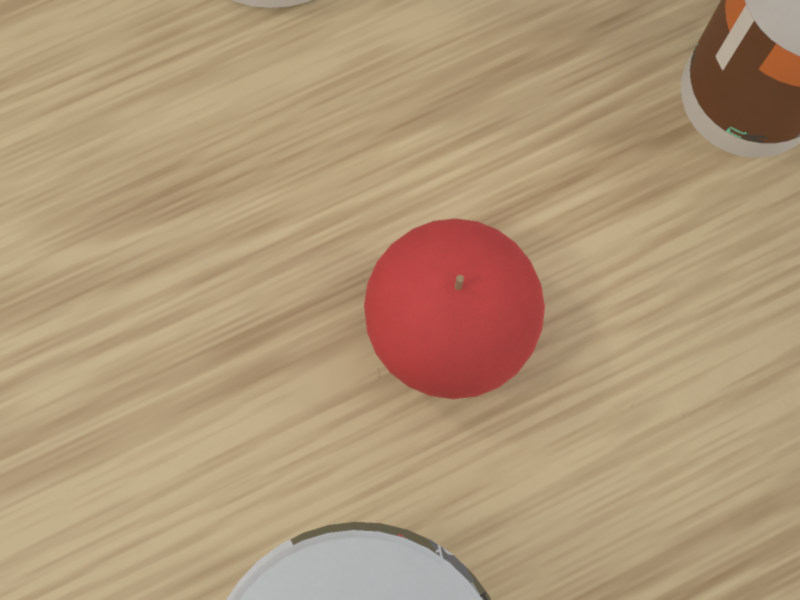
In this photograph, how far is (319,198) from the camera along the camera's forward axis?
17.92 inches

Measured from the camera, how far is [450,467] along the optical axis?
1.403 ft

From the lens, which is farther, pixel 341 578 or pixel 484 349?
pixel 484 349

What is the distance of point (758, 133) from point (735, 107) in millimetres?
17

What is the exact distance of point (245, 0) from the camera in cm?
47.0

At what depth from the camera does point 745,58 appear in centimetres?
40.0

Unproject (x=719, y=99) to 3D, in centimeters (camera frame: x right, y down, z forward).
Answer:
(12.3, -7.7, 43.3)

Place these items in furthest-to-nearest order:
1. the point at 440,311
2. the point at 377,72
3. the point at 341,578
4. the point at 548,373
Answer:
the point at 377,72
the point at 548,373
the point at 440,311
the point at 341,578

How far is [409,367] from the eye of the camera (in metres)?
0.392

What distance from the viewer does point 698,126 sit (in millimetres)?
460

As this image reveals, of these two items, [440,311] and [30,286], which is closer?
[440,311]

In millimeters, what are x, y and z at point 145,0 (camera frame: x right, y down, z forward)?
(-108, -128, 478)

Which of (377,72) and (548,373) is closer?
(548,373)

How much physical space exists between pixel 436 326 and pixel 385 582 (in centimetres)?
12.6

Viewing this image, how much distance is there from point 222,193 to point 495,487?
0.160 metres

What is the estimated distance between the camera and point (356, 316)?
1.452 feet

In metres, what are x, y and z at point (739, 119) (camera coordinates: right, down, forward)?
(0.131, -0.070, 0.434)

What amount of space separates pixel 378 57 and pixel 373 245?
0.272 feet

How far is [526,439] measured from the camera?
430 millimetres

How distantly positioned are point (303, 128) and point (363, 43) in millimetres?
46

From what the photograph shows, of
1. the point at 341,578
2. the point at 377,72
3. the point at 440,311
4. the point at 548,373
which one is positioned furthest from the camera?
the point at 377,72

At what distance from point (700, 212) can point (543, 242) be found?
2.57 inches

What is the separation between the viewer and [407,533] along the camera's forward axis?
294 mm
